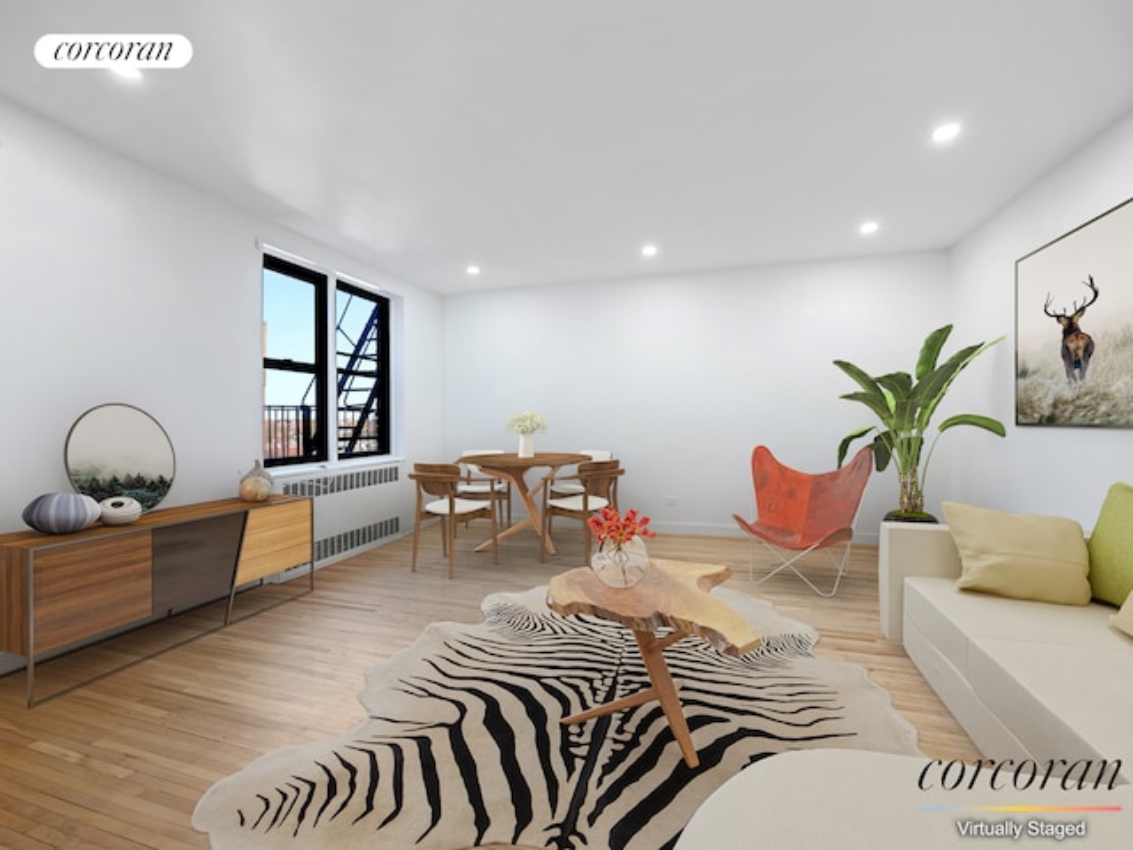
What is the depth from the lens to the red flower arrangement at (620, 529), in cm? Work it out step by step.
Opposite edges: (587, 524), (650, 524)
True span across the line of sight ~ 26.8 cm
Span in the image = 650 - 587 = 63 px
Focal length ~ 510 px
Depth = focal length * true span / span in the image = 510 * 26.8 / 63 = 217.0 cm
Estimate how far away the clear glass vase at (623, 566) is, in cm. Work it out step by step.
Opposite edges: (590, 562), (650, 562)
True span across the line of sight ~ 26.0 cm
Span in the image = 650 - 590 = 60 px
Depth = focal length * true span / span in the image = 510 * 26.0 / 60 = 221.0 cm
